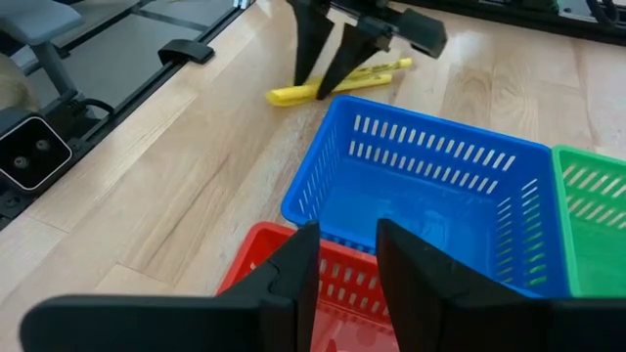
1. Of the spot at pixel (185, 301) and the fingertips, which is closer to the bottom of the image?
the spot at pixel (185, 301)
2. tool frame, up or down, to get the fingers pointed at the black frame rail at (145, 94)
up
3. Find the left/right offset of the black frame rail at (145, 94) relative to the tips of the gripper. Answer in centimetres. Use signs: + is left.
18.2
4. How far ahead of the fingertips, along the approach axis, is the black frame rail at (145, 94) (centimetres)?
23.0
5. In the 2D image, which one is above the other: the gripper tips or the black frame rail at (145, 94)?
the black frame rail at (145, 94)
